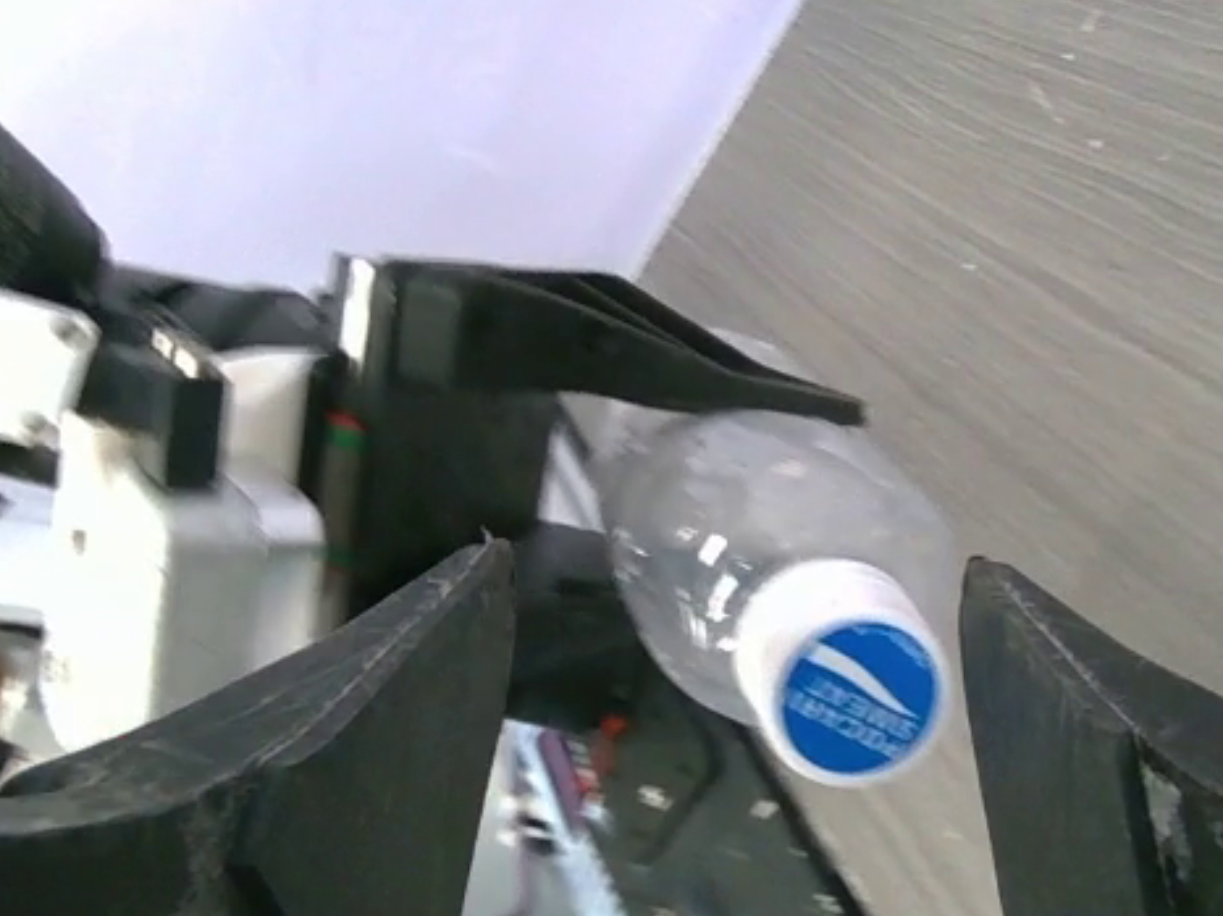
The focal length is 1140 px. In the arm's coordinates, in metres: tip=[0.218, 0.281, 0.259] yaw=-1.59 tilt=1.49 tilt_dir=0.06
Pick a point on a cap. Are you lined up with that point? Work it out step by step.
Cap: at (835, 649)
Going straight down, the gripper lands at: (903, 648)
Error right in the picture ≈ -0.006 m
Error up in the picture ≈ -0.001 m
Picture right, in the arm's axes = (cos(yaw), sin(yaw)) = (cos(-1.59), sin(-1.59)) = (-0.019, -1.000)
Picture up, in the arm's axes = (-sin(yaw), cos(yaw)) = (1.000, -0.019)
Move = error right * picture right + error up * picture up = -0.006 * (-0.019, -1.000) + (-0.001) * (1.000, -0.019) = (-0.001, 0.006) m
New position = tip + move = (0.218, 0.281) + (-0.001, 0.006) = (0.217, 0.287) m
Length of the move = sqrt((-0.001)^2 + 0.006^2) = 0.006 m
Lined up (within 0.02 m)? 0.006 < 0.02, so yes
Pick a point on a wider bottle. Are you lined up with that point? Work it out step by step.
Wider bottle: at (712, 499)
Going straight down, the gripper lands at: (903, 648)
Error right in the picture ≈ -0.041 m
Error up in the picture ≈ 0.042 m
Picture right, in the arm's axes = (cos(yaw), sin(yaw)) = (cos(-1.59), sin(-1.59)) = (-0.019, -1.000)
Picture up, in the arm's axes = (-sin(yaw), cos(yaw)) = (1.000, -0.019)
Move = error right * picture right + error up * picture up = -0.041 * (-0.019, -1.000) + 0.042 * (1.000, -0.019) = (0.043, 0.040) m
New position = tip + move = (0.218, 0.281) + (0.043, 0.040) = (0.261, 0.321) m
Length of the move = sqrt(0.043^2 + 0.040^2) = 0.059 m
Lined up (within 0.02 m)? 0.059 >= 0.02, so no
